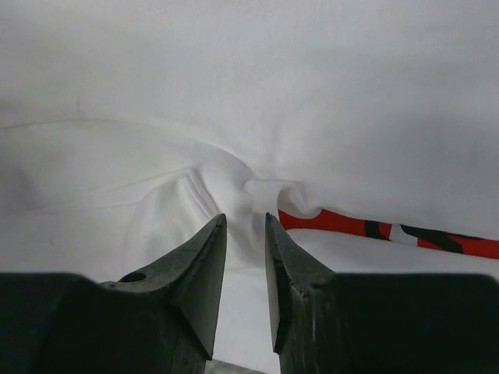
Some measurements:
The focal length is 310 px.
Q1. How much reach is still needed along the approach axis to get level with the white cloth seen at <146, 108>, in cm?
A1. 7.9 cm

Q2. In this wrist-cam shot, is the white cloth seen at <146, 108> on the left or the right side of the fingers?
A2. left

